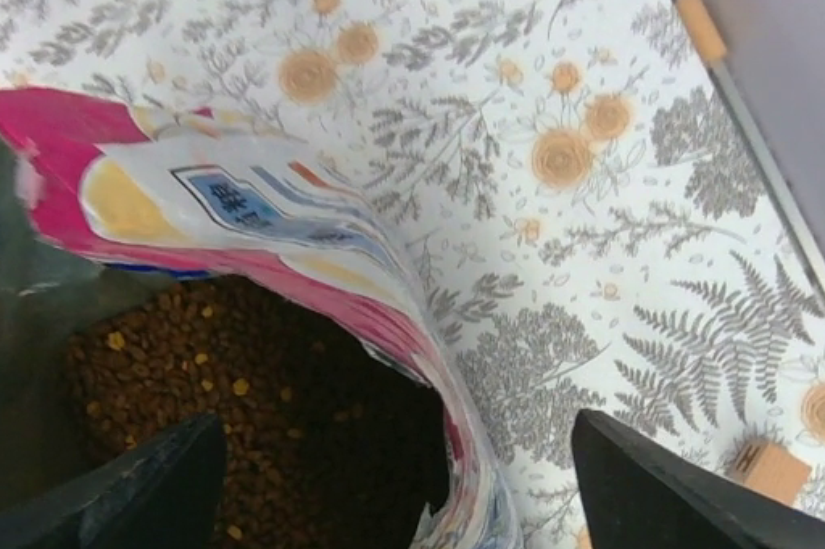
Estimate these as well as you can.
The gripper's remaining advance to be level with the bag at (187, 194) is 83 mm.
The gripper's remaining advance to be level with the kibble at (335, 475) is 82 mm.
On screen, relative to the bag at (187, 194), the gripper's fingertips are lower.
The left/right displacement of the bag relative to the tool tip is 62 mm left.
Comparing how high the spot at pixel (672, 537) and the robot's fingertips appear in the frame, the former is lower.
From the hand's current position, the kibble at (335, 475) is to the left.
